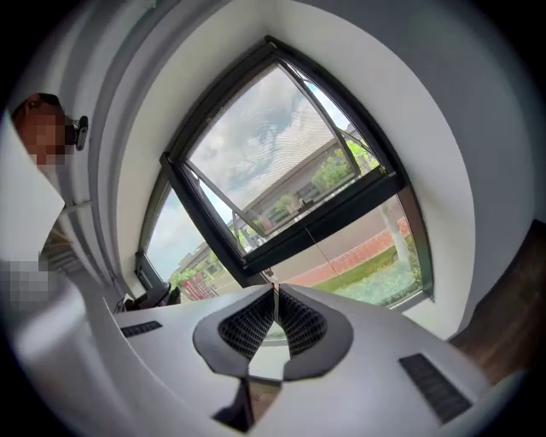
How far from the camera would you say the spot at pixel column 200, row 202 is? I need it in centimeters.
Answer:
68.7 cm
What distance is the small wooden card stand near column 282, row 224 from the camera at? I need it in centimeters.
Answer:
This photo doesn't show any small wooden card stand.
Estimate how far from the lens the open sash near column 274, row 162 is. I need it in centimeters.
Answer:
60.0 cm
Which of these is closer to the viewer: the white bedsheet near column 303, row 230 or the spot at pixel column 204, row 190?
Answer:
I'd need a view that shows the white bedsheet, and this one doesn't.
